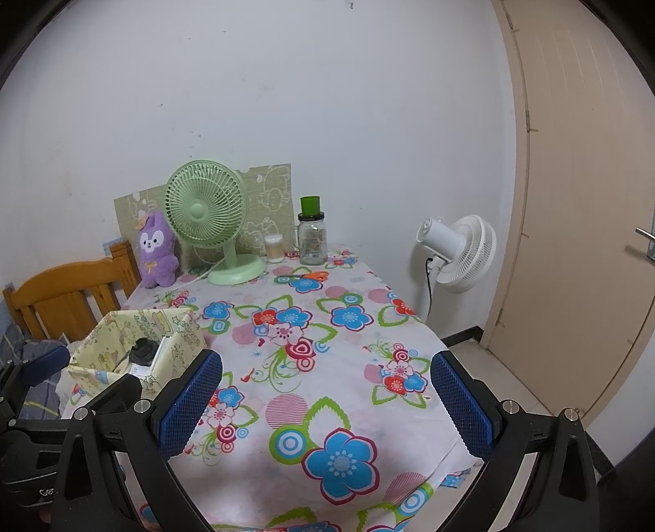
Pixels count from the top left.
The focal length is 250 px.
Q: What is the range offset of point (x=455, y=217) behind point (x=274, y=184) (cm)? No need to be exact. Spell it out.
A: twenty-two centimetres
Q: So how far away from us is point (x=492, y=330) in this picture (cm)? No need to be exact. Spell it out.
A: one hundred twenty-one centimetres
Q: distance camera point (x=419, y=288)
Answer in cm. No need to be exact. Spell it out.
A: one hundred four centimetres
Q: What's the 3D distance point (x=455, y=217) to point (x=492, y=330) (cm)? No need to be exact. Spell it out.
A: seventy-four centimetres
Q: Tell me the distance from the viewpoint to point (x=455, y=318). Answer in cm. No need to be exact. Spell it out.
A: one hundred twenty-one centimetres
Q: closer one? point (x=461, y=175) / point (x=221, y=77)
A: point (x=221, y=77)
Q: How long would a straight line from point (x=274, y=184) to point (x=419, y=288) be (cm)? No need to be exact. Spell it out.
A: seventy-two centimetres
